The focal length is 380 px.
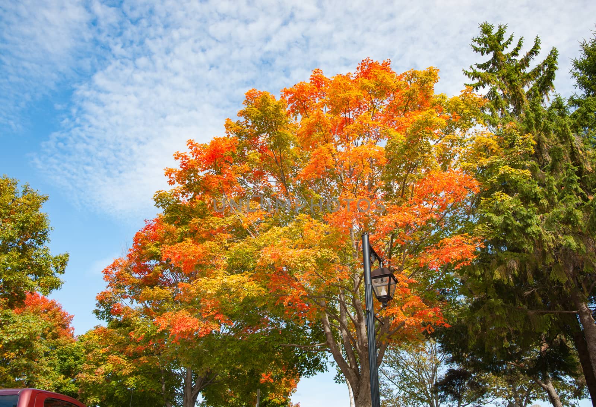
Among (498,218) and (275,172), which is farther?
(275,172)

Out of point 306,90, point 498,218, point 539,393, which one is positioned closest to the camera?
point 498,218

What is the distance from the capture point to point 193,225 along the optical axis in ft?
48.4

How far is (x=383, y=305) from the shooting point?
6.73 m

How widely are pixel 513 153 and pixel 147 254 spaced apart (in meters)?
17.4

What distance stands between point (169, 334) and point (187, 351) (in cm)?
262

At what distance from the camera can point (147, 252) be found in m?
19.8

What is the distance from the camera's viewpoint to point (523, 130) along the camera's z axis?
13.9 meters

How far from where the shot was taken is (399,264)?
12.3m

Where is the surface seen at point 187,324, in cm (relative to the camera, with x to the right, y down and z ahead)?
(-354, 385, 1214)

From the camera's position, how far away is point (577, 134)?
1395cm

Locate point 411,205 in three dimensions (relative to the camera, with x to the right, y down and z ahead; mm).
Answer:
(3473, 63, 11586)

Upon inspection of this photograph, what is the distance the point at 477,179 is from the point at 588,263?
4.08m

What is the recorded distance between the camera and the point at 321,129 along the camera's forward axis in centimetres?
1448

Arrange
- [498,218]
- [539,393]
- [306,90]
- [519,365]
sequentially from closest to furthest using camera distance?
[498,218]
[306,90]
[519,365]
[539,393]

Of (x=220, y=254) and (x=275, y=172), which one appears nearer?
(x=220, y=254)

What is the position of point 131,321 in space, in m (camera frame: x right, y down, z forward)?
(-8.68, 6.13, 19.81)

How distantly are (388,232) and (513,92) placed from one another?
8.90 m

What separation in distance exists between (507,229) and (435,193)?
110 inches

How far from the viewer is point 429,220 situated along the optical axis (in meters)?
12.7

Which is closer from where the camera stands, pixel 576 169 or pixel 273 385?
pixel 576 169

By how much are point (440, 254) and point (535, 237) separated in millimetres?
3508

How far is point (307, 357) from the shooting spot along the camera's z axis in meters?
17.0
